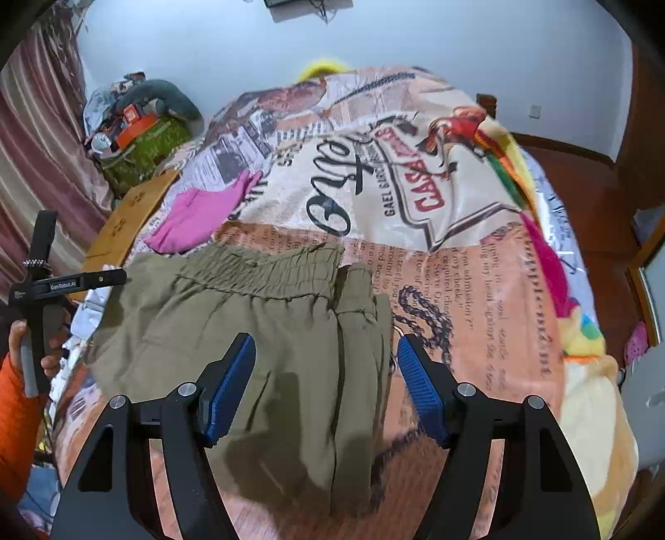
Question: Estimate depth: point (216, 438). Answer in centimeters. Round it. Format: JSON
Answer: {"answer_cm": 6}

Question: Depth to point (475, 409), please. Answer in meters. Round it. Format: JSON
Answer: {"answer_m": 0.06}

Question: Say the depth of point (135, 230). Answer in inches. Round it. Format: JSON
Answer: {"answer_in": 22}

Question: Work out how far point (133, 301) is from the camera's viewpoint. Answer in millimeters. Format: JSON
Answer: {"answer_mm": 217}

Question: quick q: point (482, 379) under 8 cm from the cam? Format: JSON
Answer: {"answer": false}

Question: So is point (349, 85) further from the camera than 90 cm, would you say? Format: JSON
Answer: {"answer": false}

